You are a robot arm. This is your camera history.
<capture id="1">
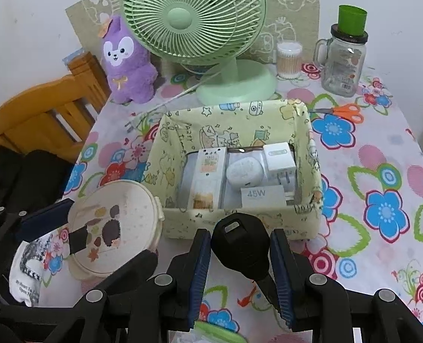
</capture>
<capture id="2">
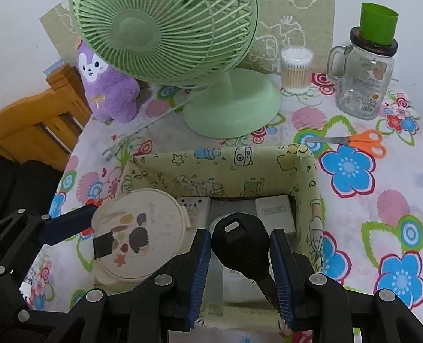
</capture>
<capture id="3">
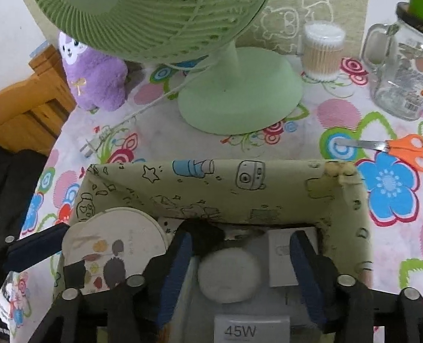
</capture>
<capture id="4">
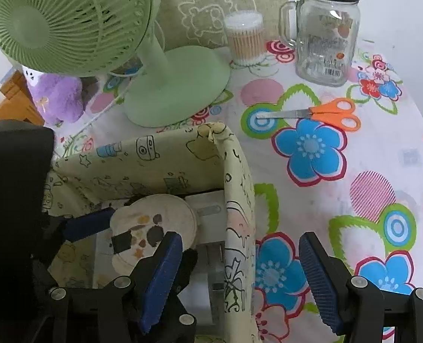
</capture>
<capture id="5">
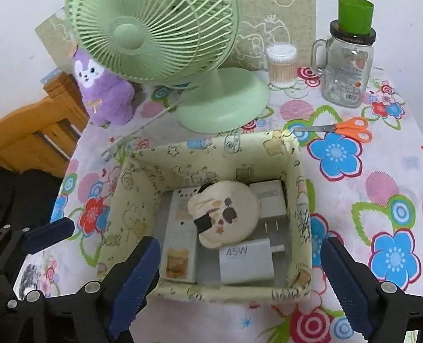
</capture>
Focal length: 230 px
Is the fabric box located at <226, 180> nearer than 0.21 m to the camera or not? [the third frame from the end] yes
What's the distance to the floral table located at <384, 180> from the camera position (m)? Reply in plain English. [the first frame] Looking through the camera, the floral table located at <384, 180> is about 0.284 m away.
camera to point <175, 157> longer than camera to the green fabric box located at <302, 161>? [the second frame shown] yes
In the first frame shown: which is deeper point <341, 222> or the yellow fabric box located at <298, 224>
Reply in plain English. Checking point <341, 222> against the yellow fabric box located at <298, 224>, the farther from the camera turns out to be point <341, 222>.
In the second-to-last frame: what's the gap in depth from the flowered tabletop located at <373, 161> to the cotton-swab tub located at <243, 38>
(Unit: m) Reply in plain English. The additional distance from the camera to the cotton-swab tub located at <243, 38>, beyond the flowered tabletop located at <373, 161>, is 0.076 m.
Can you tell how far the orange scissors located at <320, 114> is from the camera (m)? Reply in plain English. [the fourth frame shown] As far as I can tell, the orange scissors located at <320, 114> are 0.249 m from the camera.
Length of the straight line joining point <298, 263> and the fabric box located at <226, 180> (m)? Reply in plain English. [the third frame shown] The distance of point <298, 263> from the fabric box located at <226, 180> is about 0.063 m.
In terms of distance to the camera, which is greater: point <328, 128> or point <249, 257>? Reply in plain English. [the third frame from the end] Ranking point <328, 128> and point <249, 257> by depth, the farther comes out as point <328, 128>.
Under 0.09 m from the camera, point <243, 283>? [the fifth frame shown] no
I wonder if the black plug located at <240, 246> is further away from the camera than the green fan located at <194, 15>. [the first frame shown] no
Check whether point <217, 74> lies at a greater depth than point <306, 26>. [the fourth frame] yes
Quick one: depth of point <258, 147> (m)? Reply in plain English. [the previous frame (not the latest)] The distance from the camera to point <258, 147> is 0.250 m.
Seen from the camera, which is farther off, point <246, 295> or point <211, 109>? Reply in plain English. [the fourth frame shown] Of point <246, 295> and point <211, 109>, the one sitting further away is point <211, 109>.
